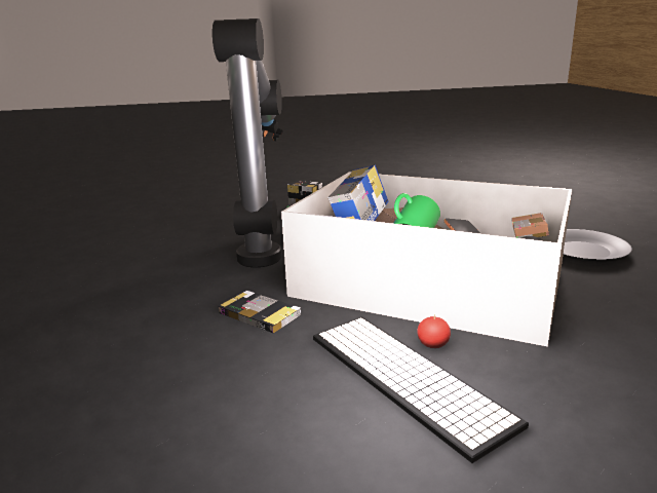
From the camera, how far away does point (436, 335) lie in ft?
3.46

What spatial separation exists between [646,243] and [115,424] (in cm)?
147.5

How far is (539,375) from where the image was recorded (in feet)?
3.26

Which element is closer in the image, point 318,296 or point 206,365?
point 206,365

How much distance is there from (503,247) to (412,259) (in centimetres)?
19.1

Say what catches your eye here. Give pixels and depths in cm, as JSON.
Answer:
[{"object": "box", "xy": [359, 195], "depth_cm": 124.5}, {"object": "keyboard", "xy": [423, 388], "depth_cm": 94.4}, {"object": "plate", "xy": [593, 245], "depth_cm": 155.4}]

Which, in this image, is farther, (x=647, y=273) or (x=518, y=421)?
(x=647, y=273)

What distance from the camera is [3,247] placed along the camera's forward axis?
5.642 feet

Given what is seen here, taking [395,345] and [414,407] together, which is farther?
[395,345]

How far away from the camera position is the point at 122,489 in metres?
0.77

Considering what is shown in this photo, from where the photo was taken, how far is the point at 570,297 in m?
1.27

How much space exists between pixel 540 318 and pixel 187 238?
1.11 meters

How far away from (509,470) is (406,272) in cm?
47.5

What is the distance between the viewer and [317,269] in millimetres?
1260

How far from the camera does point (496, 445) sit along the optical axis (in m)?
0.82

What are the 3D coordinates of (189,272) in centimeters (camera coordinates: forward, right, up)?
(148.2, -38.5, -7.3)

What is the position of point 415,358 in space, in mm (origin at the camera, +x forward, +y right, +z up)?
(1029, 166, -215)

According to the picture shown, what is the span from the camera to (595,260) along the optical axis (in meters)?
1.45
